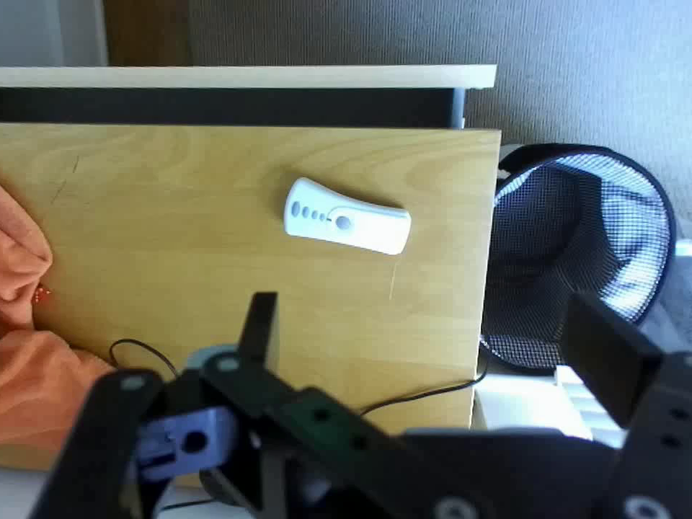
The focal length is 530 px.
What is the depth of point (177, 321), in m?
0.655
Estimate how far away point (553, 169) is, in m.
1.029
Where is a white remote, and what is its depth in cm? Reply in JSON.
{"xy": [325, 215], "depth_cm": 54.2}
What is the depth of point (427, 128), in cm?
54.2
